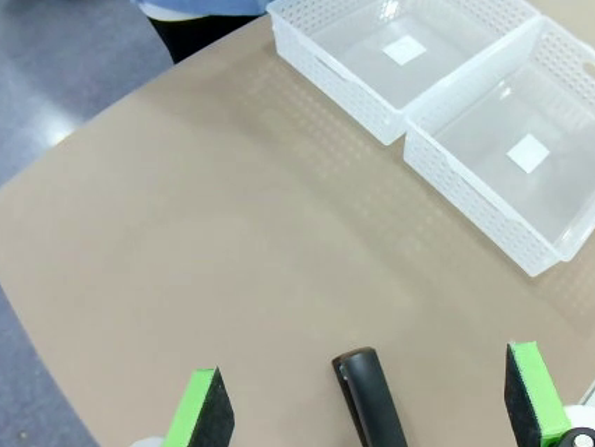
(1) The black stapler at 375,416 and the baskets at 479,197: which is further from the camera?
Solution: the baskets
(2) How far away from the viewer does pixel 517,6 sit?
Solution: around 586 mm
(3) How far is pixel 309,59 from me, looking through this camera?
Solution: around 558 mm
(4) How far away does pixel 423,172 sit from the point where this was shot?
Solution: around 526 mm
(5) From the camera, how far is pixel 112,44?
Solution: around 1881 mm
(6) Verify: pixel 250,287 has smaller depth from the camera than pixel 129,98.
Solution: yes
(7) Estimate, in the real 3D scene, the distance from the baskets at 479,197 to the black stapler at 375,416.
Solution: around 228 mm
